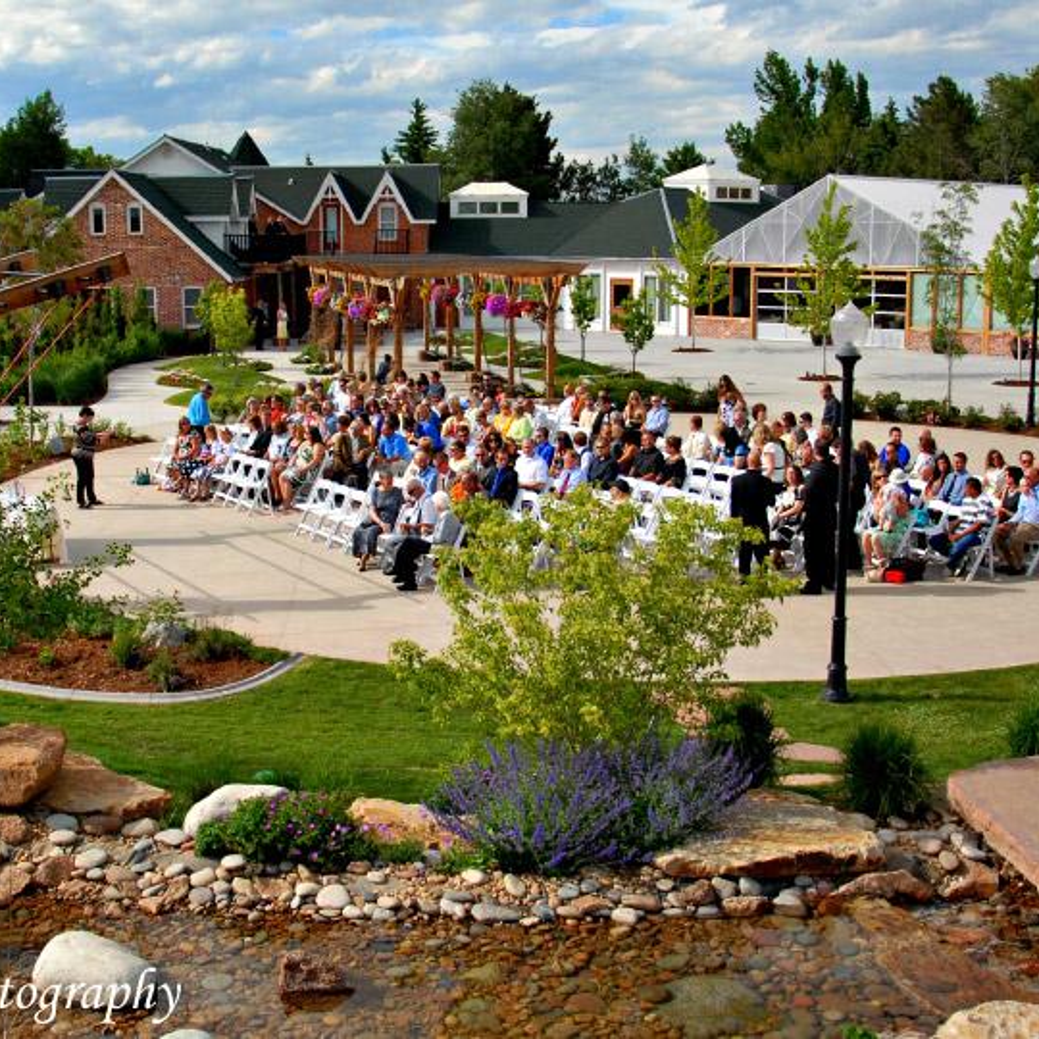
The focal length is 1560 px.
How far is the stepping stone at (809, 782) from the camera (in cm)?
1075.8
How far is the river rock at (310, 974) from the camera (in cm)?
817.2
